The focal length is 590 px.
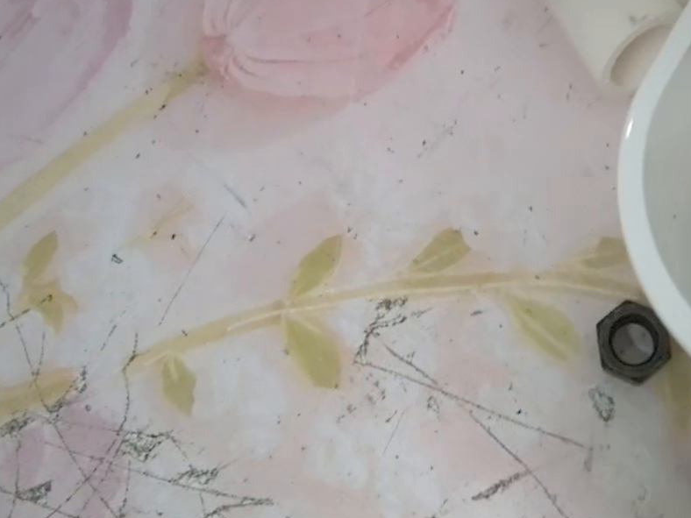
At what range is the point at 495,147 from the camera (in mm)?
204

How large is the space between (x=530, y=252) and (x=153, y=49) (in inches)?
7.21

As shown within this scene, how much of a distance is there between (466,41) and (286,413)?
14.0 cm

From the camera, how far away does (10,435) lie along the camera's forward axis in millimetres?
250

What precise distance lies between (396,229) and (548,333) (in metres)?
0.06

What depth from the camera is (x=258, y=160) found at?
0.24 meters

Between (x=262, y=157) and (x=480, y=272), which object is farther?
(x=262, y=157)

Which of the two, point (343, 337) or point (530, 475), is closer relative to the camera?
point (530, 475)

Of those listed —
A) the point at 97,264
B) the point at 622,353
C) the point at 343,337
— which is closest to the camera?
the point at 622,353

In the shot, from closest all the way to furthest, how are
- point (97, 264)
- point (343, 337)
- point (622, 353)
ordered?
1. point (622, 353)
2. point (343, 337)
3. point (97, 264)

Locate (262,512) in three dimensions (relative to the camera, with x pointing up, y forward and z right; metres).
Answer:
(-0.074, 0.203, -0.023)

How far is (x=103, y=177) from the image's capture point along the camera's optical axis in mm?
269

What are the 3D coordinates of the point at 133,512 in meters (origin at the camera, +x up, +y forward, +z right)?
(-0.076, 0.221, -0.063)

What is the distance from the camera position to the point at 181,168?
255mm

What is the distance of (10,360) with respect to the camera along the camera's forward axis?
0.26 metres

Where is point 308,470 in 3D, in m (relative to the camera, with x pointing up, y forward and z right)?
(-0.062, 0.200, -0.009)

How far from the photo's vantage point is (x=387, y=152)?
221 mm

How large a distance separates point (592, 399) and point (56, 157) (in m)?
0.23

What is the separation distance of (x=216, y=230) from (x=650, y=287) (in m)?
0.17

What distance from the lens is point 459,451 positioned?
18.1 centimetres

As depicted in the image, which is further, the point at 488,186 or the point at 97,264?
the point at 97,264

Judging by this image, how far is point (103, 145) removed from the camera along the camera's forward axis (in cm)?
27.4

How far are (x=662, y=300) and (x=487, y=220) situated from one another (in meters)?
0.09
